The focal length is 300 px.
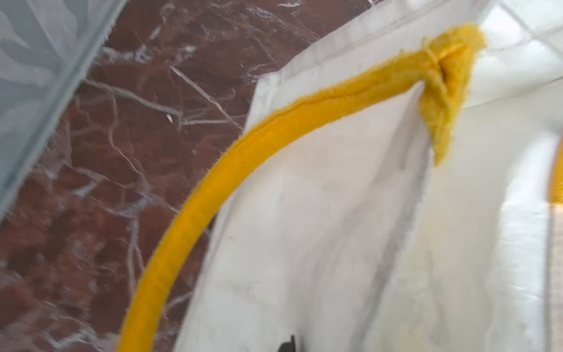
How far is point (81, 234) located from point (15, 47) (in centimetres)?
20.1

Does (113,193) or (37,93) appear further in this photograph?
(37,93)

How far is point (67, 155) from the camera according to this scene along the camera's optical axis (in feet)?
1.04

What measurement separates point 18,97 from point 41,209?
0.460ft

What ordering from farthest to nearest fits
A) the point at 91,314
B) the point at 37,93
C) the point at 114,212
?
the point at 37,93, the point at 114,212, the point at 91,314

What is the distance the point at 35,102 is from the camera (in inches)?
14.90

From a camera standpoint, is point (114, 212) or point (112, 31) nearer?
point (114, 212)

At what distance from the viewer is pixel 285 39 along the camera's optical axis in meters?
0.40

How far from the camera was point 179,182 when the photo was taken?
1.048 feet

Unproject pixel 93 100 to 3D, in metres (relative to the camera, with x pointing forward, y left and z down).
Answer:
(0.339, 0.195, -0.074)

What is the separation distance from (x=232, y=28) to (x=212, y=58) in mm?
50

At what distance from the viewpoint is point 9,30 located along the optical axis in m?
0.33

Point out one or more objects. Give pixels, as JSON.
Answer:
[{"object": "canvas", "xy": [301, 223]}]

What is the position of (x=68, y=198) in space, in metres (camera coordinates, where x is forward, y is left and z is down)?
(0.303, 0.199, 0.021)

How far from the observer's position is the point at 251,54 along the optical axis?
15.14 inches

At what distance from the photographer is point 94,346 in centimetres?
26.3

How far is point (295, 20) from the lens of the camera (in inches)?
16.24
